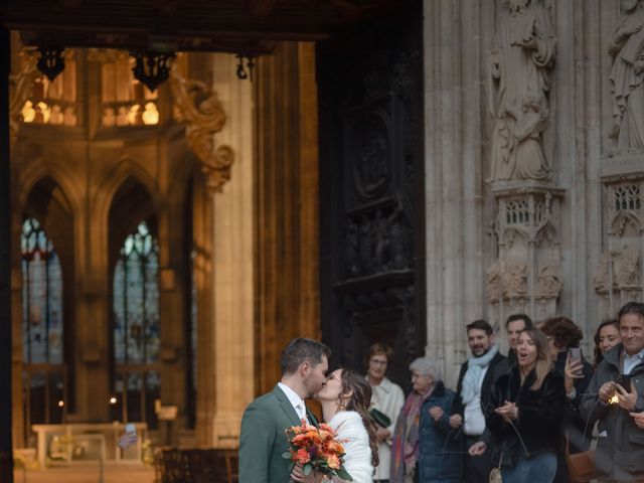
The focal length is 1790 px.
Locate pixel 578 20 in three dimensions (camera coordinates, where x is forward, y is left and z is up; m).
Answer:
(13.17, -1.88, 1.63)

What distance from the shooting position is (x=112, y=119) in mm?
39000

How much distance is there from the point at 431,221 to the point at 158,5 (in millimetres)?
3218

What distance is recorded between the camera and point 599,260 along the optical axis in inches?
503

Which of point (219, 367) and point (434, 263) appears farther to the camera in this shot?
point (219, 367)

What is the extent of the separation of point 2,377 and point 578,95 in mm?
5320

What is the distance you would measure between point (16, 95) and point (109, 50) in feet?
30.3

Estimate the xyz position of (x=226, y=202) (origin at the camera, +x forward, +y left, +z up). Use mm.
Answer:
(27844, 1479, 603)

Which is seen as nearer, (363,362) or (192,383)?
(363,362)

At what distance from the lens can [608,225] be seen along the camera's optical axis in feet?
42.0

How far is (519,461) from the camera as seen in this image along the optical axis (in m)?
10.9

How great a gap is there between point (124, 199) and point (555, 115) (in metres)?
28.2

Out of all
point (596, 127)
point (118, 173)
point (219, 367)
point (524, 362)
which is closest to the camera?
point (524, 362)

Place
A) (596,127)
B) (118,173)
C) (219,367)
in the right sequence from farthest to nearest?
1. (118,173)
2. (219,367)
3. (596,127)

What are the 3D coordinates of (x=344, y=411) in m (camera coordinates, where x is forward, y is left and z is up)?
(9.16, -0.12, -0.87)

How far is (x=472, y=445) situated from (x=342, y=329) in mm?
3386

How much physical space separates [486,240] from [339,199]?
256 centimetres

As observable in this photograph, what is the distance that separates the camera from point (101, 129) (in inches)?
1529

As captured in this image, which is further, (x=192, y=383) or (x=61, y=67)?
(x=192, y=383)

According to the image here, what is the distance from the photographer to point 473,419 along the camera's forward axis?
1259 cm

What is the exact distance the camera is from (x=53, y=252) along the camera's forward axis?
4138 centimetres

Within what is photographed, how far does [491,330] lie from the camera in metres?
12.4

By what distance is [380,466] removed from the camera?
13.4 metres
